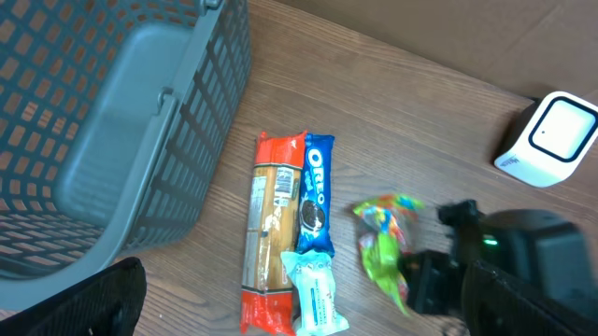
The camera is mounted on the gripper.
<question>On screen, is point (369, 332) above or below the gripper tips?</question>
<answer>Below</answer>
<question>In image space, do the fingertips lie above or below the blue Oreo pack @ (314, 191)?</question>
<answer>Below</answer>
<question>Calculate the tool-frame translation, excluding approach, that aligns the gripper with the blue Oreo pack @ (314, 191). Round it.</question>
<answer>Right by 0.02m / down by 0.16m</answer>
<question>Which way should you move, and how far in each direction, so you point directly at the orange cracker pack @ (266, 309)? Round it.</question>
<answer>Left by 0.04m / down by 0.27m</answer>
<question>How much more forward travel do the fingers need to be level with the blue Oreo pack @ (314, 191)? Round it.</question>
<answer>Roughly 0.33m</answer>
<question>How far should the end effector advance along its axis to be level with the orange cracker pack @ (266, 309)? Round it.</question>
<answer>Roughly 0.21m</answer>
